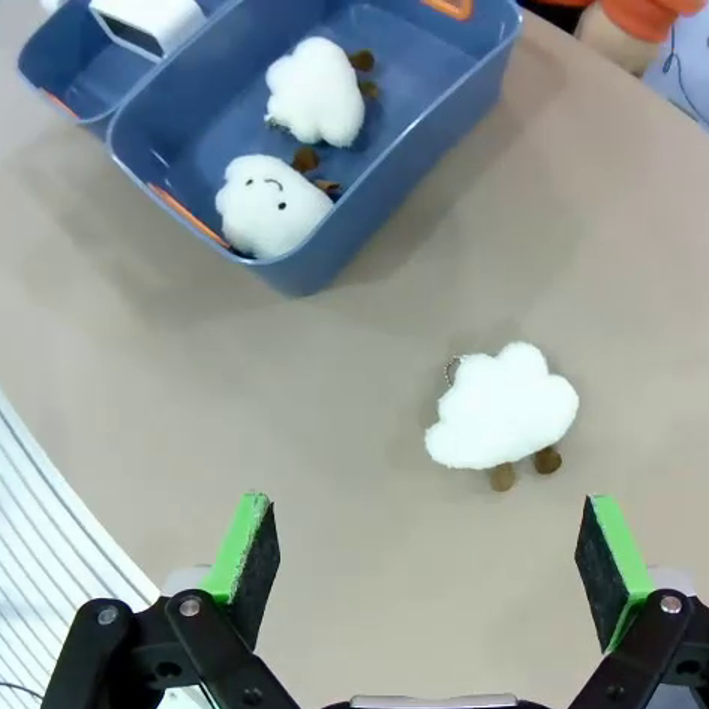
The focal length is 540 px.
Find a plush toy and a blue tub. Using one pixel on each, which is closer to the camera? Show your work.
Plush toy: pixel (505, 411), depth ≈ 34.6 cm
Blue tub: pixel (192, 119), depth ≈ 40.6 cm
Compare the depths: 34.6 < 40.6
Answer: plush toy
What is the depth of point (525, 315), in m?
0.39
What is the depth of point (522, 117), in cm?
41.8
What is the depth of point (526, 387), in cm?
34.8
